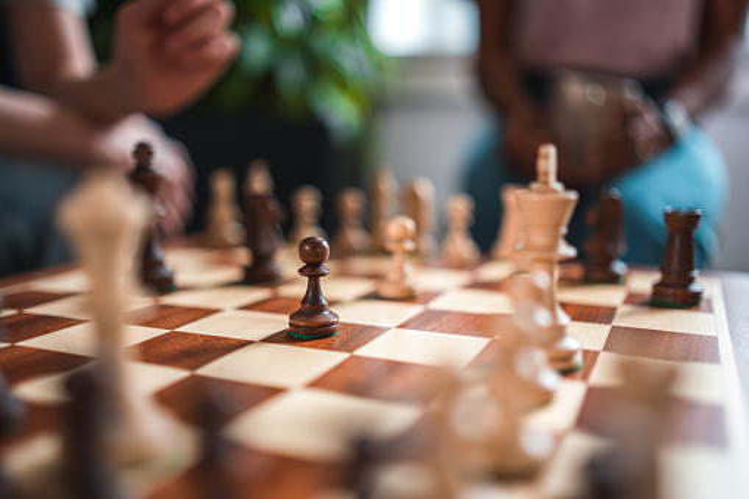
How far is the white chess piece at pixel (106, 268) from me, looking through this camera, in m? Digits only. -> 0.325
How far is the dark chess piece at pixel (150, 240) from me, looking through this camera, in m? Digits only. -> 0.524
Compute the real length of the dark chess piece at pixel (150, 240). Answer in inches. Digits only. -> 2.9
